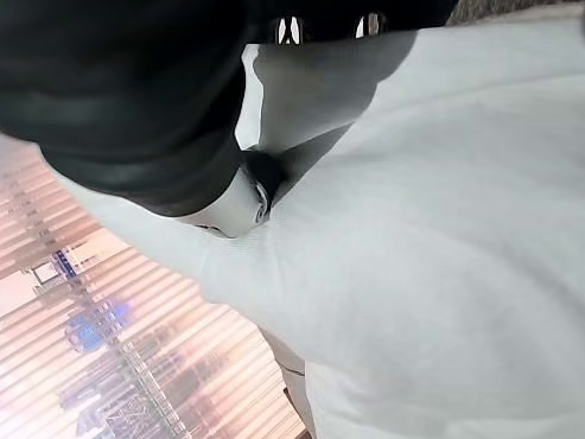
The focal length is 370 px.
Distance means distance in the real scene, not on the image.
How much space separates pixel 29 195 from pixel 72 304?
333 millimetres

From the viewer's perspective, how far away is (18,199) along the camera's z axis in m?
1.009

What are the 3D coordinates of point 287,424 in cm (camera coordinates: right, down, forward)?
(-1.7, 68.0, 122.0)

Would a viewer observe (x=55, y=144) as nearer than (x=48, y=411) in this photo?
Yes

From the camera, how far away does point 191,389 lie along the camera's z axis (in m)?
1.113

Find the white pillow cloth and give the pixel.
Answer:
(476, 242)

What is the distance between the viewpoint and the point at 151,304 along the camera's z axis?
1.116 meters

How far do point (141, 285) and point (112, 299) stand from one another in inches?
3.61

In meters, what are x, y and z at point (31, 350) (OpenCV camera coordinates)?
(-0.694, 0.348, 0.944)

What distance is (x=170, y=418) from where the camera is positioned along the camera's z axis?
1062 mm

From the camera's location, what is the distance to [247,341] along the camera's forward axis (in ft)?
4.082

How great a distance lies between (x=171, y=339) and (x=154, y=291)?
0.159m

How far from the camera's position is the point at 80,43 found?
75mm

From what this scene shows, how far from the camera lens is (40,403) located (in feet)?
3.041

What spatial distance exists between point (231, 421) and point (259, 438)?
10.8 cm

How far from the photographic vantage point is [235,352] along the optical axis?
47.77 inches

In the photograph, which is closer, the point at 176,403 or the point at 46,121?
the point at 46,121
